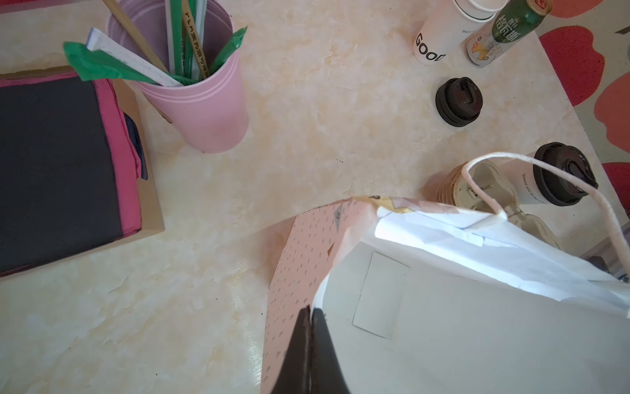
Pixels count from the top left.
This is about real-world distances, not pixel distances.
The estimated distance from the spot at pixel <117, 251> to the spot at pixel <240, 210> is 16.5 centimeters.
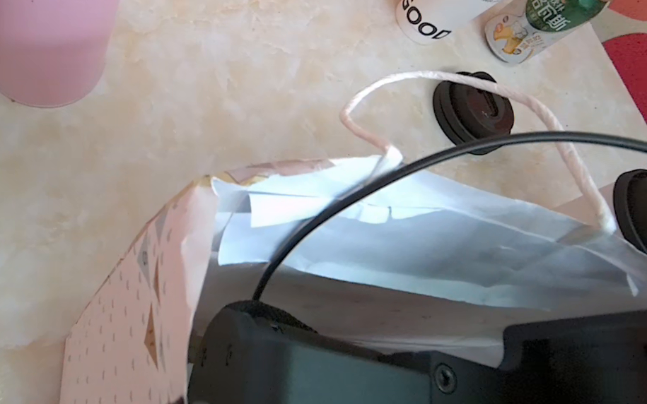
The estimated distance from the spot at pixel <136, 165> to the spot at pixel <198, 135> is 6.4 centimeters.
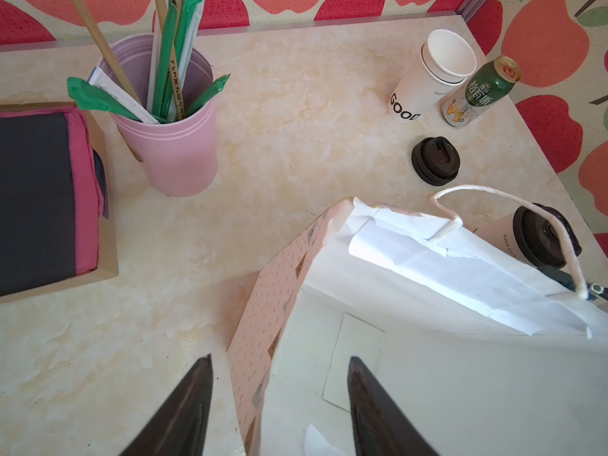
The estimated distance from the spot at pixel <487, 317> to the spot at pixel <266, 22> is 59.8 centimeters.
